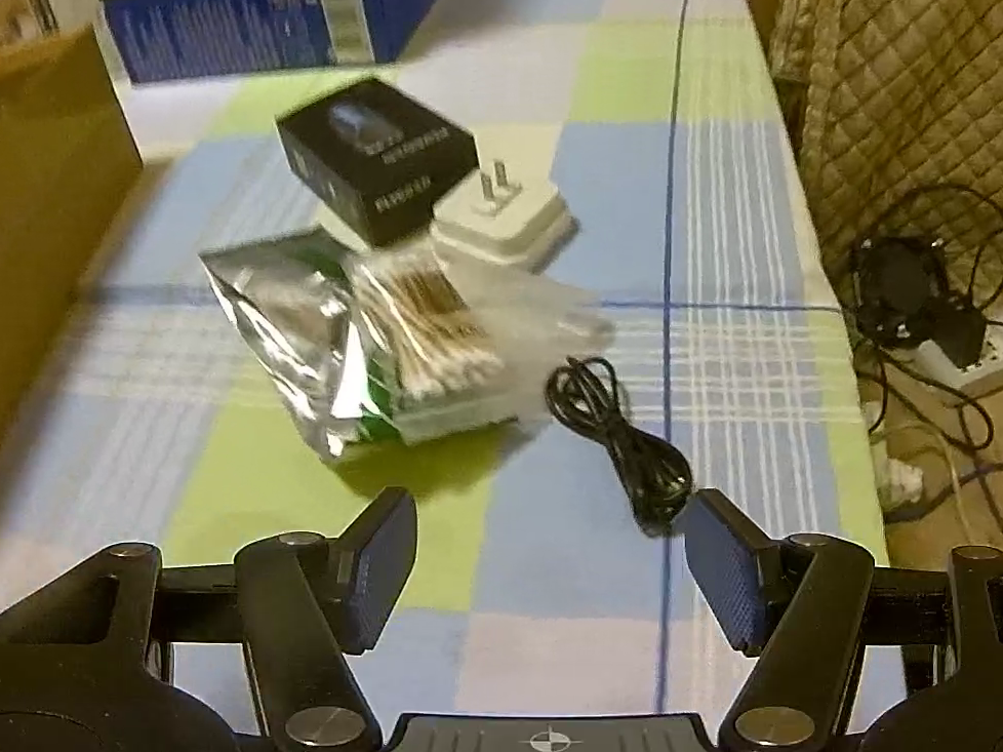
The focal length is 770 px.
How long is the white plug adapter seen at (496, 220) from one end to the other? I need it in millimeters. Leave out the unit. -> 70
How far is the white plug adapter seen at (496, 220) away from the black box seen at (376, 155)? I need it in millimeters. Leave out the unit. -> 87
